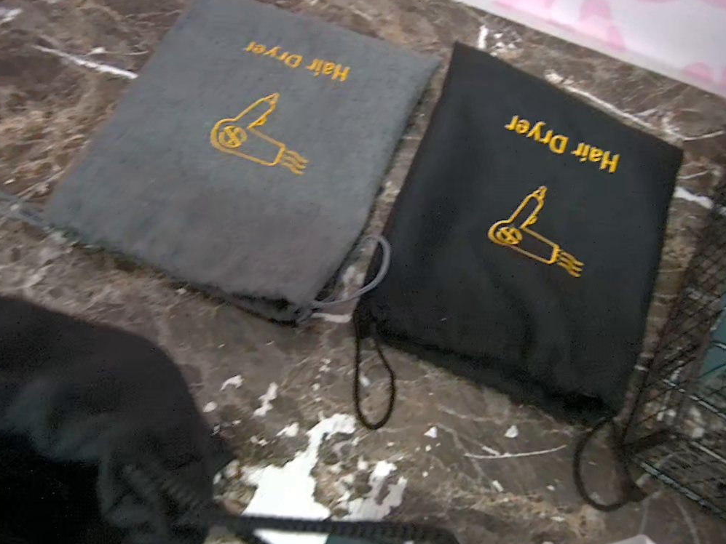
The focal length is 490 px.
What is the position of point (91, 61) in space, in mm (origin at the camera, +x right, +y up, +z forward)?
(-208, 153, 438)

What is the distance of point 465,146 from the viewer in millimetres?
372

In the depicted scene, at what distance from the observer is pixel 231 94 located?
410 millimetres

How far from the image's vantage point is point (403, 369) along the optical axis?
1.056 feet

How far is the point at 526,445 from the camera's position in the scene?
29.7cm

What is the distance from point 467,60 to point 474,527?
32.5cm

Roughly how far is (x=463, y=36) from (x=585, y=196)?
19.0 cm

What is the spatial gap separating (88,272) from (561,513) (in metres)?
0.340

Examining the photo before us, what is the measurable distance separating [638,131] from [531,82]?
0.319 ft

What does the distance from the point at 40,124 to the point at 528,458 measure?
415 mm

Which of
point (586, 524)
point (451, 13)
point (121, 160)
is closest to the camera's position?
point (586, 524)

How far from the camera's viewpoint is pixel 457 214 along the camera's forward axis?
0.360 m

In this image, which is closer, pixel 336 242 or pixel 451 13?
pixel 336 242

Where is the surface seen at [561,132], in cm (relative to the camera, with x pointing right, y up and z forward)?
(15.7, 10.2, 37.2)

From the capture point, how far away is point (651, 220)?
343mm

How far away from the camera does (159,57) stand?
42.7 centimetres

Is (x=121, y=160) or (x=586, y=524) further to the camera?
(x=121, y=160)

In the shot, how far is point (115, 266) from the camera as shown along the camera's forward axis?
360 mm

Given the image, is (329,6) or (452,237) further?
(329,6)

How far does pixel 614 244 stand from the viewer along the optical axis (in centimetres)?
34.1

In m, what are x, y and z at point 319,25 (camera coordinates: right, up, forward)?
(-0.032, 0.193, 0.440)

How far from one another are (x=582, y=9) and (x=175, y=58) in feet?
1.203

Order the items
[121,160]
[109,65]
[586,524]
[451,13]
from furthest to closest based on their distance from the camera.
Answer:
[451,13], [109,65], [121,160], [586,524]
